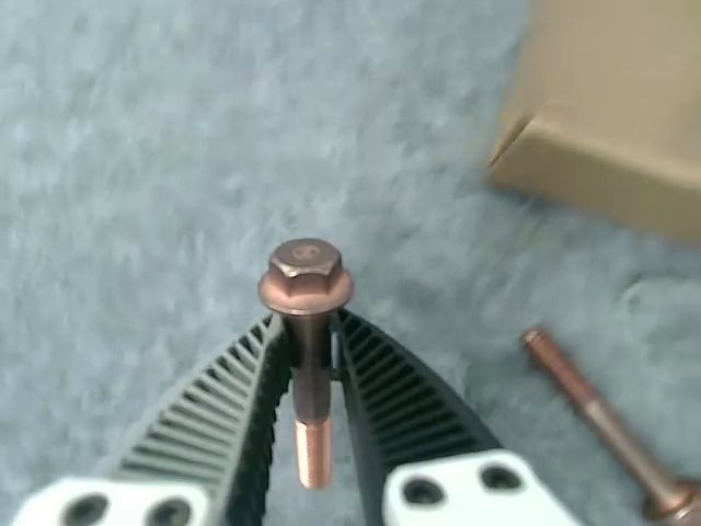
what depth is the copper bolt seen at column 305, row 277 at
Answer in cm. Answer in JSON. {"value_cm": 11.2}
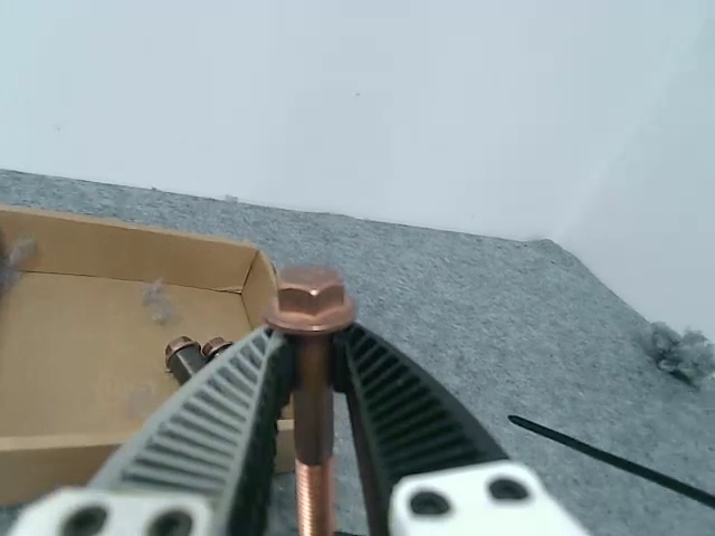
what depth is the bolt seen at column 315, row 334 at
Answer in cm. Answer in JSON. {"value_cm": 11.3}
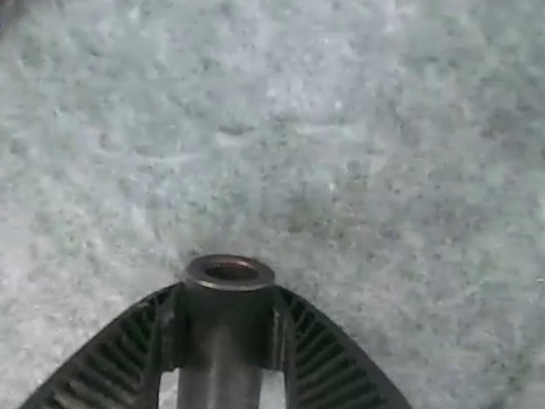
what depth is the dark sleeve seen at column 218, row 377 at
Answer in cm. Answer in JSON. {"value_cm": 11.3}
